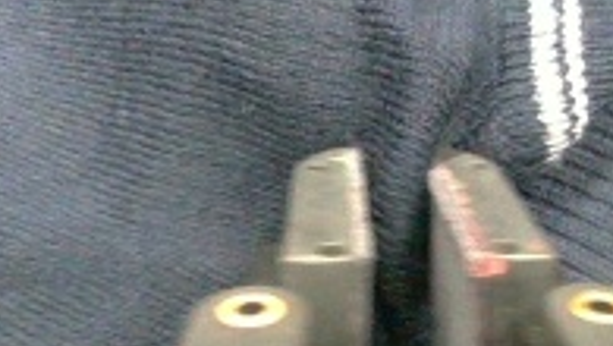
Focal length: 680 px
Prompt: Using depth, how far is the surface at (36, 152) from the surface at (205, 45)? Tell me briefly.
Response: Roughly 4.0 cm in a straight line.

Prompt: Using depth, how far is the surface at (177, 259) from the surface at (504, 215)? Tell me briefly.
Response: Roughly 6.3 cm in a straight line.

Prompt: Using depth, how far is the surface at (77, 73) from the surface at (39, 290)? Tell me briefly.
Response: Roughly 4.6 cm in a straight line.

Prompt: distance from camera to the surface at (504, 215)? Tell me briefly.
Response: Estimated at 9.5 cm.

Prompt: Do you think the surface at (422, 297) or the surface at (205, 45) is closer to the camera? Tell me briefly.
Response: The surface at (422, 297) is nearer.

Prompt: If I'm looking through this camera, how far away is the surface at (39, 290)? Tell me briefly.
Response: Close to 12.6 cm.

Prompt: Depth estimate for the surface at (36, 152), please. Tell me briefly.
Response: Approximately 13.9 cm.

Prompt: What's the camera's distance to the surface at (77, 73)? Tell me briefly.
Response: 14.6 cm.

